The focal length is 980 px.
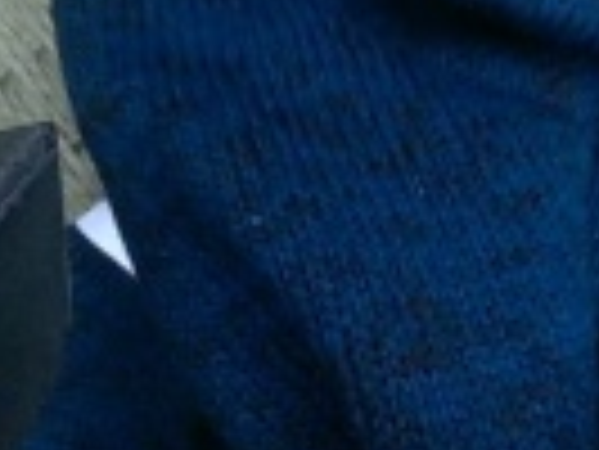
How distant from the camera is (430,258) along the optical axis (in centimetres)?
8.8

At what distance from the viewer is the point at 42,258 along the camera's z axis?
0.090m

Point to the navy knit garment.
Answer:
(421, 164)

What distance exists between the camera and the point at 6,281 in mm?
84

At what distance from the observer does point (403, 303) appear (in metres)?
0.087

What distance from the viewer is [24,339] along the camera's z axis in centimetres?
8.8

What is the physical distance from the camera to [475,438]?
0.275 feet

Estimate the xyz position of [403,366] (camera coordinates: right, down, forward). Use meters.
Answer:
(0.009, 0.012, 0.085)

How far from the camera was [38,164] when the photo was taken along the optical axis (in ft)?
0.291

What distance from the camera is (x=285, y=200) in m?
0.092
